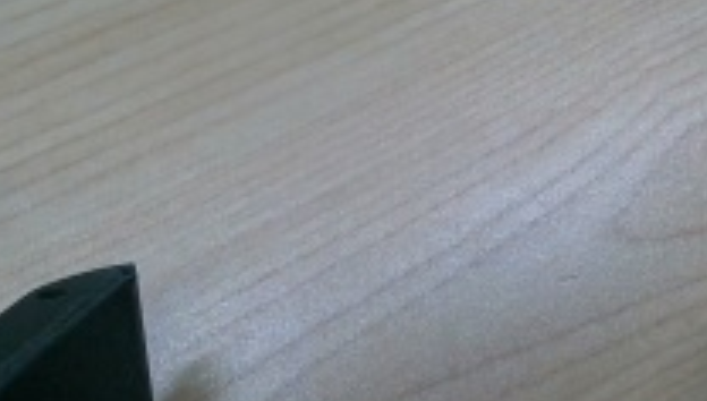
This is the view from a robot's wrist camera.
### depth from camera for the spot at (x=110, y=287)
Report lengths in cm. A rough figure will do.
8 cm or so.

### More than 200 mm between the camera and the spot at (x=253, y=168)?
No

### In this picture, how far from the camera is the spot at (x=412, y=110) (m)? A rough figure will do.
About 0.12 m.

